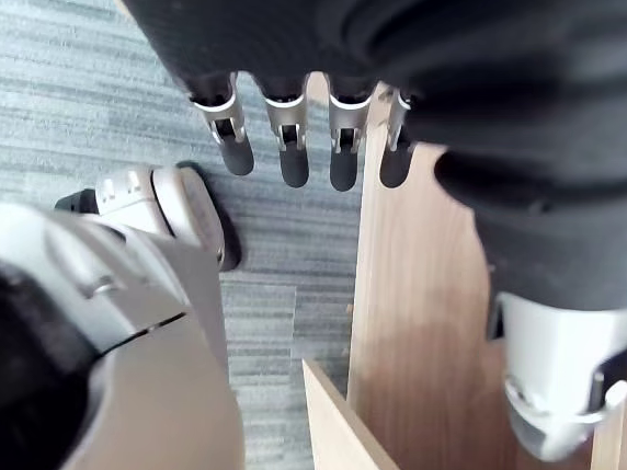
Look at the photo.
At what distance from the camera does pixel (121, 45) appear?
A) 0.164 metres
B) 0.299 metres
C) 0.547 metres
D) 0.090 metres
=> C
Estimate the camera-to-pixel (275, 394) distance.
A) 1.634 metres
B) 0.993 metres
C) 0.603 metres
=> C
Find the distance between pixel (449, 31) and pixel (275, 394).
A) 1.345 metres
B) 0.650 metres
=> B
